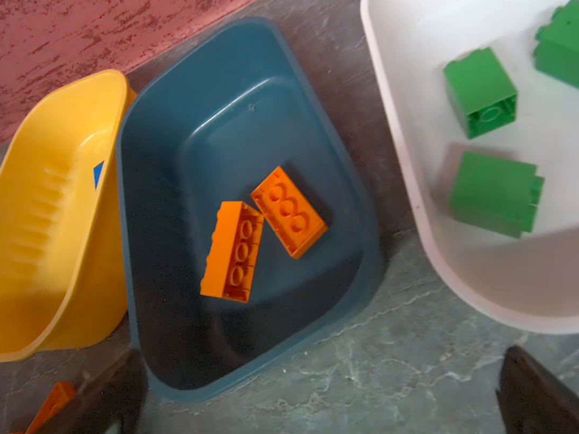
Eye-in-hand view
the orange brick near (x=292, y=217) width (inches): 1.3
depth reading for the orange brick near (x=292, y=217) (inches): 10.4
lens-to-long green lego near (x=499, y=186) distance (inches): 7.7
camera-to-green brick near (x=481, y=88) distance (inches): 8.8
